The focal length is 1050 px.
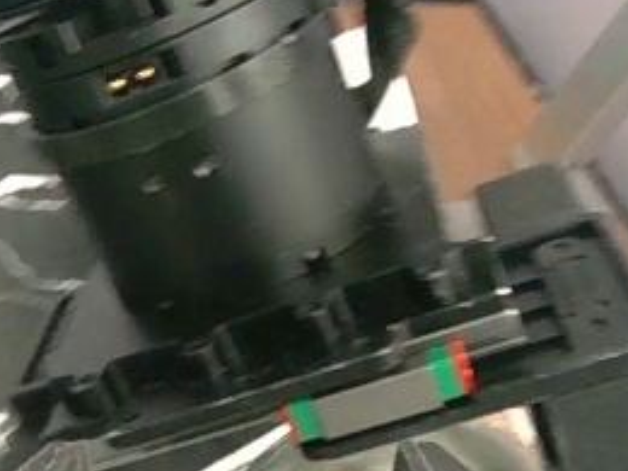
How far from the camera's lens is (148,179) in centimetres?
17.2

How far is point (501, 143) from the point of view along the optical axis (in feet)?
2.291

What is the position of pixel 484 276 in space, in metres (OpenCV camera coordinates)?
(0.026, 0.007, 0.167)

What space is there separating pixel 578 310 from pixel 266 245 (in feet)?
0.170

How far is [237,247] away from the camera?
0.575 ft

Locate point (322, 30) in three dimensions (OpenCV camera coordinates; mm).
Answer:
(1, -35, 182)

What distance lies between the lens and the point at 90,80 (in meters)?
0.166

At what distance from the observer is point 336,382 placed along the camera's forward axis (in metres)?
0.161

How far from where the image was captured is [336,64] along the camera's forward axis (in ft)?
0.613

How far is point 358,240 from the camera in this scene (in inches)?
7.24

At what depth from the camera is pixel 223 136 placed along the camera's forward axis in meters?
0.170

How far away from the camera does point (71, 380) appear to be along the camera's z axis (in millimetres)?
179

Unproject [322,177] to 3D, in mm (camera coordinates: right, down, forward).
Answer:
(1, -9, 179)
